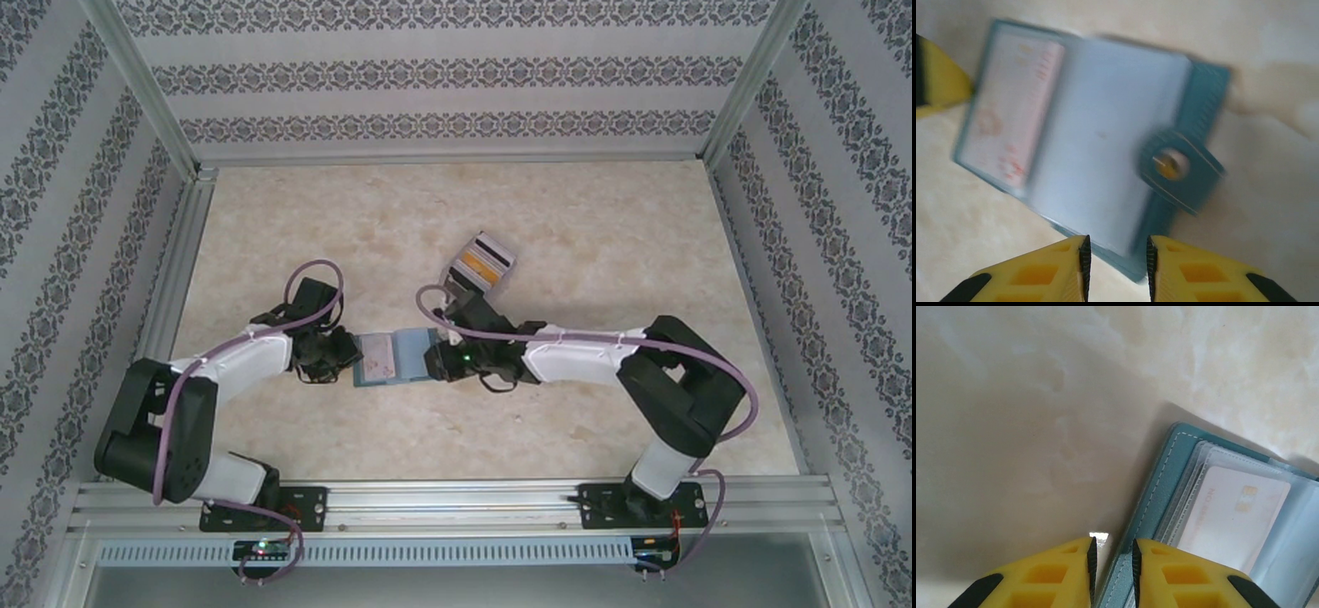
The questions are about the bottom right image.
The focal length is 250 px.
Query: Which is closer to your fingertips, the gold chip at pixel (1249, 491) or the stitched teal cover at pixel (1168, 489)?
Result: The stitched teal cover
